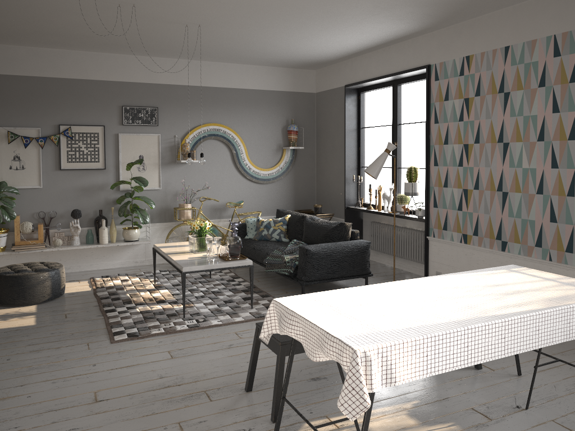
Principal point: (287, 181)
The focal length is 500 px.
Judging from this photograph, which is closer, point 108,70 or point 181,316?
point 181,316

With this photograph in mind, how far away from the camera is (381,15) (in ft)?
16.8

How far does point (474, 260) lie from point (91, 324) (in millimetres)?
3911

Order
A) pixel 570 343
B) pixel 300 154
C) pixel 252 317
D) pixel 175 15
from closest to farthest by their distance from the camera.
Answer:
pixel 570 343 → pixel 252 317 → pixel 175 15 → pixel 300 154

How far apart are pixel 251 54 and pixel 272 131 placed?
1.44m

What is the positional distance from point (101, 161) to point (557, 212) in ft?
18.3

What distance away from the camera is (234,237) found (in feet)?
16.6

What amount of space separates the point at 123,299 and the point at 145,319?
78 cm

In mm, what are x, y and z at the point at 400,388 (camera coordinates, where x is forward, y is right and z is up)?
(3325, 757, -1383)

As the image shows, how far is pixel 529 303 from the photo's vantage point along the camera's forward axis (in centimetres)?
258

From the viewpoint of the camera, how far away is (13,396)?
323 centimetres

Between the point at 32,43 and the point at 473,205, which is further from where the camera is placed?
the point at 32,43

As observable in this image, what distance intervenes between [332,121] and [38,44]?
4.25m

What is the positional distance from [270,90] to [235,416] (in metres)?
5.75

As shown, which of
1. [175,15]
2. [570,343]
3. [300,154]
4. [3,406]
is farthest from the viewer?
[300,154]

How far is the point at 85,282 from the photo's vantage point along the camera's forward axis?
20.4ft

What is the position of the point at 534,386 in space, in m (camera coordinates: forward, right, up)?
(3.34, 1.66, -1.38)

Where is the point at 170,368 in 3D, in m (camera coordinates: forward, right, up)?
(3.65, -0.86, -1.37)

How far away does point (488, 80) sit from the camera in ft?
16.7

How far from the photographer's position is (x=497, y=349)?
2309 millimetres

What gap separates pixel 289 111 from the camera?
8122 mm

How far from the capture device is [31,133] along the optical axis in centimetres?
648

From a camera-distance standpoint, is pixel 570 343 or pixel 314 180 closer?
pixel 570 343
